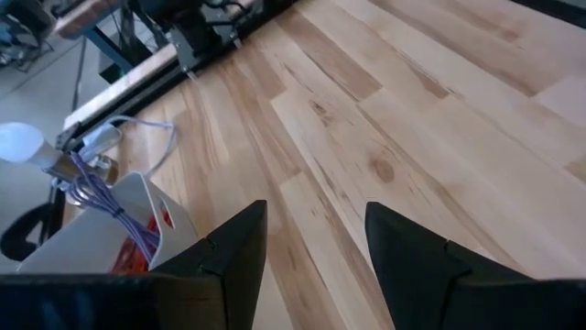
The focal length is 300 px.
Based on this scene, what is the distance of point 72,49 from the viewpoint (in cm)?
405.1

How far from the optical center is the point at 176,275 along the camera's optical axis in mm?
57

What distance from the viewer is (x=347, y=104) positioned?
38.5 cm

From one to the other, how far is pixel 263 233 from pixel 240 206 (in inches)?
11.26

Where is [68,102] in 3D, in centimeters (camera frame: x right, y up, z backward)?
(-243.8, 70.2, -315.1)

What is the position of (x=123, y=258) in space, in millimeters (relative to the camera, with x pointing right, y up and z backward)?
(-206, -108, -352)

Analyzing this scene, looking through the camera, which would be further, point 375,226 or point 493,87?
point 493,87

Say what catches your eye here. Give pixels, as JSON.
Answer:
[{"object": "purple cable", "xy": [115, 211]}]

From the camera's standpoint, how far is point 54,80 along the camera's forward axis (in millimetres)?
3709

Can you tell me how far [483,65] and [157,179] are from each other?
0.47 meters

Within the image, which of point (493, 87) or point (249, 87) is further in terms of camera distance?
point (249, 87)

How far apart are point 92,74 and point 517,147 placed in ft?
13.31

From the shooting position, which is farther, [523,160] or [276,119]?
[276,119]

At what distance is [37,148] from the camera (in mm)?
431

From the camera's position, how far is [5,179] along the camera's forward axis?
2842 mm

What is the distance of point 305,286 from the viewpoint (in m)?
0.29

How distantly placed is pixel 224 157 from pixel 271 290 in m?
0.20

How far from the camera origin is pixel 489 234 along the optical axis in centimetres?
24.7
